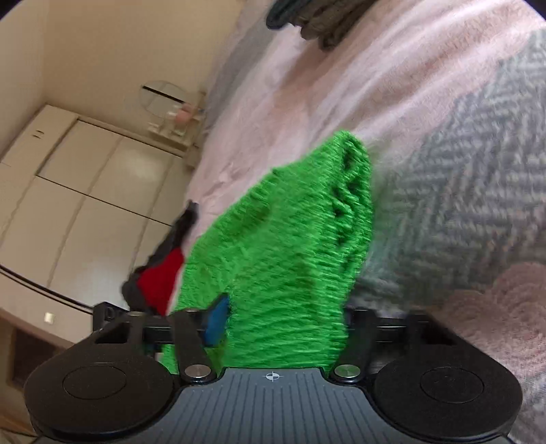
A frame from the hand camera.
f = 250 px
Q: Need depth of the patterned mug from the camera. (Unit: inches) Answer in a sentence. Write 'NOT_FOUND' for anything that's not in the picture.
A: NOT_FOUND
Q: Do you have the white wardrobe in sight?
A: yes
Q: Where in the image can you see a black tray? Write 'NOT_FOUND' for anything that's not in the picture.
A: NOT_FOUND
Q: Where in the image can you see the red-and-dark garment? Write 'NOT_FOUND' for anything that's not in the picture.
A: (160, 279)
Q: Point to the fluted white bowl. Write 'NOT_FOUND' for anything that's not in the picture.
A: NOT_FOUND
